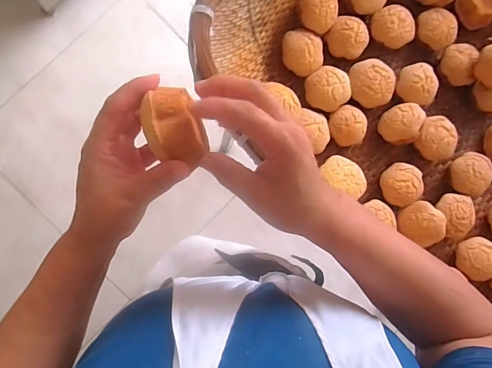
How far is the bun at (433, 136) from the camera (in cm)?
64.2
